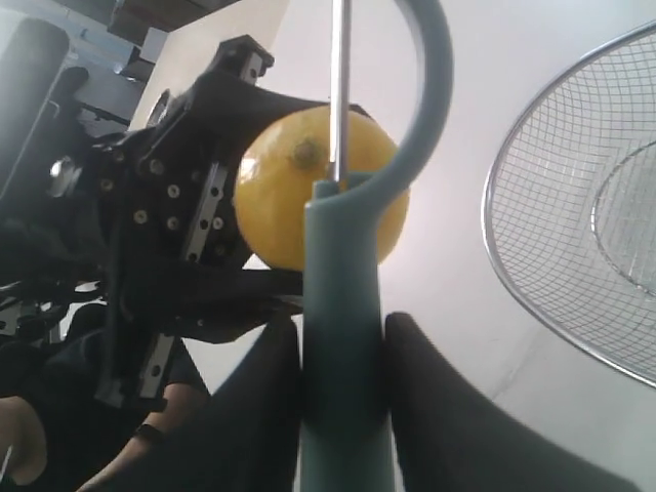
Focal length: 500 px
the point at (x=279, y=294) camera range - 7.0 inches
nearer item, the point at (x=305, y=437) vs the point at (x=473, y=298) - the point at (x=305, y=437)
estimated depth of the point at (x=246, y=282) - 7.2 inches
farther-by the point at (x=433, y=217) vs the point at (x=581, y=137) - 4.4 inches
distance from camera to the point at (x=202, y=293) - 7.2 inches
the point at (x=202, y=293)–the point at (x=473, y=298) distance - 11.6 inches
the point at (x=246, y=282) ↔ the point at (x=581, y=137) distance - 12.2 inches
